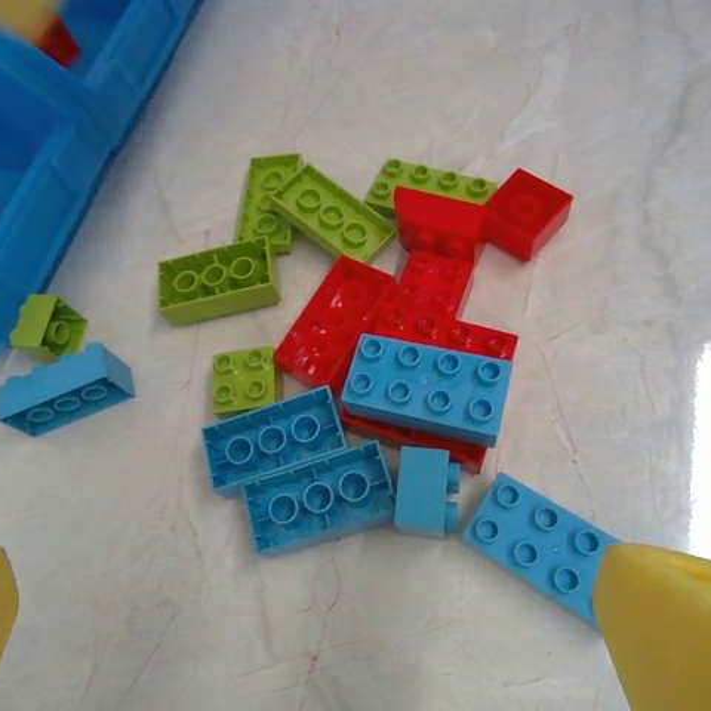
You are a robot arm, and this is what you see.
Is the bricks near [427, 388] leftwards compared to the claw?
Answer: No.
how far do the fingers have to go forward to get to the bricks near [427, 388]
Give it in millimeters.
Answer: 136
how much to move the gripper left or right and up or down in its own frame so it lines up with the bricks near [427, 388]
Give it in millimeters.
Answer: right 51 and down 41
